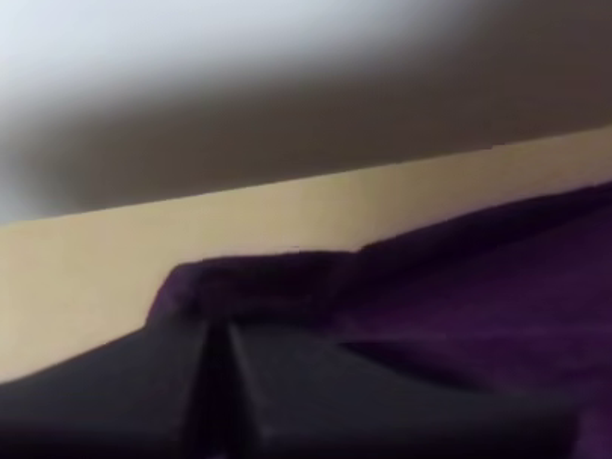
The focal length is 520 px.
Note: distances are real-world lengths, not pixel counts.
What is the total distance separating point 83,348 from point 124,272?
0.05 meters

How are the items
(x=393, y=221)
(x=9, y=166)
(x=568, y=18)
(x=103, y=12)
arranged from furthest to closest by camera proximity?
(x=9, y=166) → (x=568, y=18) → (x=103, y=12) → (x=393, y=221)

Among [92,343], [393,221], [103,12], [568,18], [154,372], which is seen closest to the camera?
[154,372]

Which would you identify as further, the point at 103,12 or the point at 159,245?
the point at 103,12

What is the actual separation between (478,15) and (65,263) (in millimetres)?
421

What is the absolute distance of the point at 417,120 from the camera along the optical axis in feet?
1.90

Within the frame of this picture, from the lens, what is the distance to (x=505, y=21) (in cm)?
46.5

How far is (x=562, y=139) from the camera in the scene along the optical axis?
0.31m

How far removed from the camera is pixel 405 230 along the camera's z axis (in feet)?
0.94

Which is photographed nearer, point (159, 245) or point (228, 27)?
point (159, 245)

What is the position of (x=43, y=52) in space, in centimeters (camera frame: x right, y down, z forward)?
(-23.8, -16.2, 41.4)

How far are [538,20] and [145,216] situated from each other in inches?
16.91

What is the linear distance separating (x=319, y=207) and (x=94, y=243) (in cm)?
13.0

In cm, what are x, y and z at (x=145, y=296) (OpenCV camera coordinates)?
(-8.4, 3.7, 26.8)

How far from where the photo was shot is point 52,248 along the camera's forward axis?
0.28 meters

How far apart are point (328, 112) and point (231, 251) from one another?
0.31 m

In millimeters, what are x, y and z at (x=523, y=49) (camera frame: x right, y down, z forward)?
(239, -184, 500)

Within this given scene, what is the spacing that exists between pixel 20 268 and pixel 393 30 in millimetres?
379

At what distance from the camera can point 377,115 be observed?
1.845 feet

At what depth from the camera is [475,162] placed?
30.6cm

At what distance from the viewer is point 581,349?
0.829 feet

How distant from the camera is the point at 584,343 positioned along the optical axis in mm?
254

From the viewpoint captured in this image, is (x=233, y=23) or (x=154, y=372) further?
(x=233, y=23)
